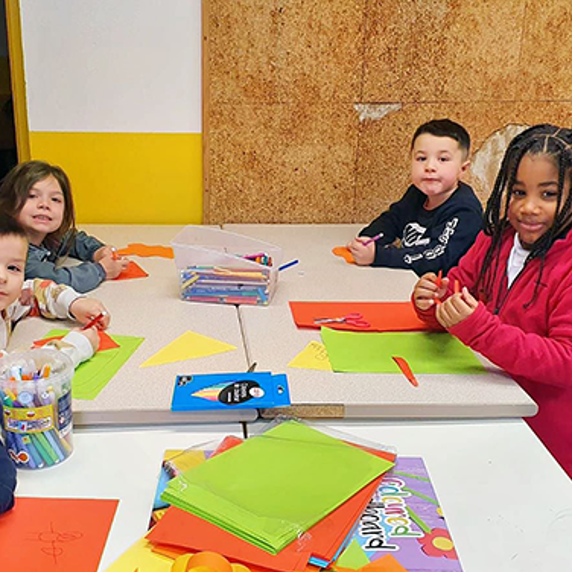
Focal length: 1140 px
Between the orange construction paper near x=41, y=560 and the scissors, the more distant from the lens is the scissors.
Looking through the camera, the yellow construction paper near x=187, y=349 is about 1.93 meters away.
